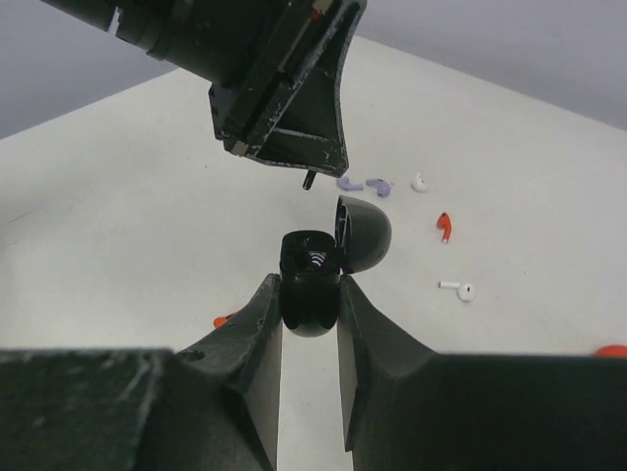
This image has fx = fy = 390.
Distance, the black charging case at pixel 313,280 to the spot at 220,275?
27.4 cm
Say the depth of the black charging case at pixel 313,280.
12.3 cm
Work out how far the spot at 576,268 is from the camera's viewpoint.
35.8 cm
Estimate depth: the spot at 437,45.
65.3 cm
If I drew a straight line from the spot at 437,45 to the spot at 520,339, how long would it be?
53.4 cm
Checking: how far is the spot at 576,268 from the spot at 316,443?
28.5 cm
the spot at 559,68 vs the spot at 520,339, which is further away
the spot at 559,68
